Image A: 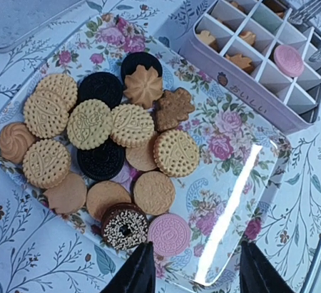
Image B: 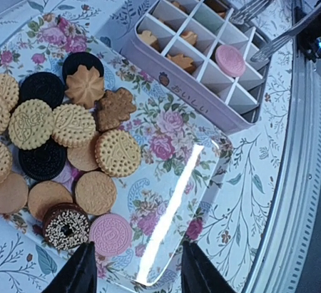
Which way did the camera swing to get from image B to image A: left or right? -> left
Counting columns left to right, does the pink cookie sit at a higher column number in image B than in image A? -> no
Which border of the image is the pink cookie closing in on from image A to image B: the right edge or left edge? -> left edge
